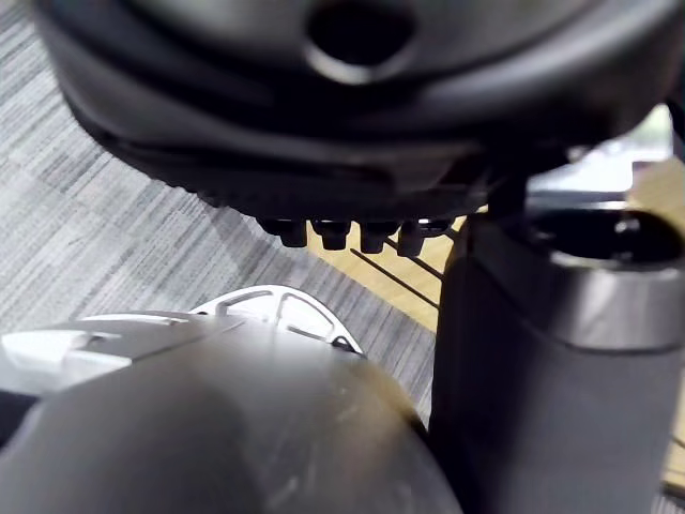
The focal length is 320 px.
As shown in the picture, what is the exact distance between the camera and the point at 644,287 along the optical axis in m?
0.039

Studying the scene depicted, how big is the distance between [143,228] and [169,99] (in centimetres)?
66.9

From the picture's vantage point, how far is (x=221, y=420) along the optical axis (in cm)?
6.4

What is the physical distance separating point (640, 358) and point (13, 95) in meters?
0.927

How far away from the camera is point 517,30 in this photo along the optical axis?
0.124 ft

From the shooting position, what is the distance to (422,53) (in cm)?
4.0

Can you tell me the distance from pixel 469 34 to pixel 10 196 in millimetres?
818

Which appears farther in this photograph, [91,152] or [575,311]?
[91,152]

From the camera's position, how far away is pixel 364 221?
0.301ft

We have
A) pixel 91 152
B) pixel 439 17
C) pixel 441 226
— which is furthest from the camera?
pixel 91 152

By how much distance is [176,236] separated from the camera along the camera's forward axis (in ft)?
1.958

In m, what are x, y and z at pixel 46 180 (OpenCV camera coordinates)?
(-0.559, -0.170, 0.571)

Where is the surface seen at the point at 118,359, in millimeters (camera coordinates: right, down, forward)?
(-56, 20, 76)

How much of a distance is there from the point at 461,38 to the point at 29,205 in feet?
2.608

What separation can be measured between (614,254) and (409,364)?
65.5cm

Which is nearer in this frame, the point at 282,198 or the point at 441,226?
the point at 282,198

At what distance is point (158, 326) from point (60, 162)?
70.0 cm

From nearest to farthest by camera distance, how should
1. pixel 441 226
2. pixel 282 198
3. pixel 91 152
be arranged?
pixel 282 198
pixel 441 226
pixel 91 152

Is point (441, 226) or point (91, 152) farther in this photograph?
point (91, 152)

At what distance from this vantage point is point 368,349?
0.652 meters

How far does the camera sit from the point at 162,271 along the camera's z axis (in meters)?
0.601

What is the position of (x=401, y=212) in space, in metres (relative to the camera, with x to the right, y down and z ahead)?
(0.012, -0.015, 0.080)

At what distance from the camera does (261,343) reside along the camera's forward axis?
0.334ft
